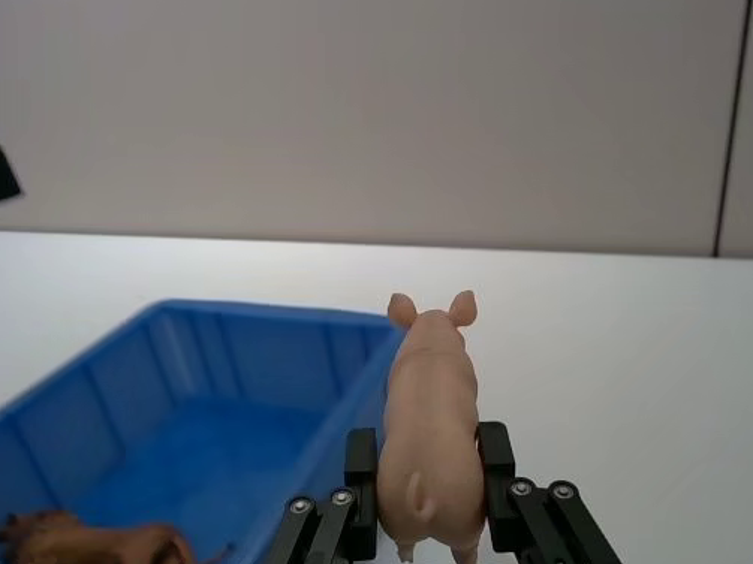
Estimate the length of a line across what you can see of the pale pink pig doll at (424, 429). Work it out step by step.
True size ~ 2.6 cm
Edges: (382, 431), (474, 428)
Apparent size = sqrt((474 - 382)**2 + (431 - 428)**2) = 92 px
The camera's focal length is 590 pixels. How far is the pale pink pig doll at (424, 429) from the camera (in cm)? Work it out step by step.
Depth = focal length * true size / apparent size = 590 * 2.6 / 92 = 16.7 cm
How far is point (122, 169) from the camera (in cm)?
66.5
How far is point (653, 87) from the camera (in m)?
0.461
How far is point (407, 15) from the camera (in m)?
0.492
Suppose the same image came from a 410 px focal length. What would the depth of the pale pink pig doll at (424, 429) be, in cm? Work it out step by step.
Depth = focal length * true size / apparent size = 410 * 2.6 / 92 = 11.6 cm
